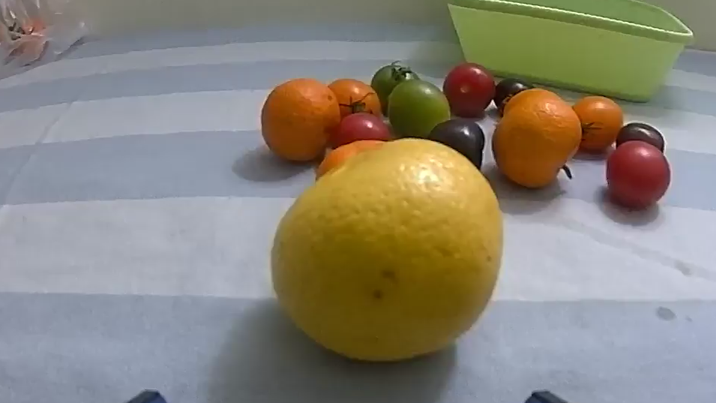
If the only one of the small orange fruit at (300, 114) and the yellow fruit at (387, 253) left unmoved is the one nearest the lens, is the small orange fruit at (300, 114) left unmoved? No.
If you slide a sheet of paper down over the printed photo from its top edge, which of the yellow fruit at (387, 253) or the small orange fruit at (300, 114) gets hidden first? The small orange fruit.
